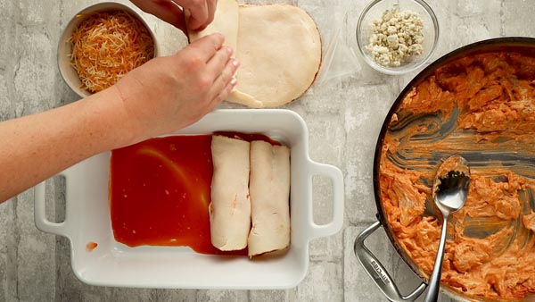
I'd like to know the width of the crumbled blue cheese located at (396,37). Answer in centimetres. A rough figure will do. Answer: Around 7 centimetres across.
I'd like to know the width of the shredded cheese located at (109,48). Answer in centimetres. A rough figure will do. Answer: Around 10 centimetres across.
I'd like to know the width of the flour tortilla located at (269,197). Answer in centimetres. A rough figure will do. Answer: Around 5 centimetres across.
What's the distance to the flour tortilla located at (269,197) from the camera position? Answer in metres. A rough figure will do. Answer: That's 0.99 metres.
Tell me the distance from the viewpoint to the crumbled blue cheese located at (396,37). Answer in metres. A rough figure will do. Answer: Maybe 1.00 metres.
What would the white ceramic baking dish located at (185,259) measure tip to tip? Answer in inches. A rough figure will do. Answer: My estimate is 15 inches.
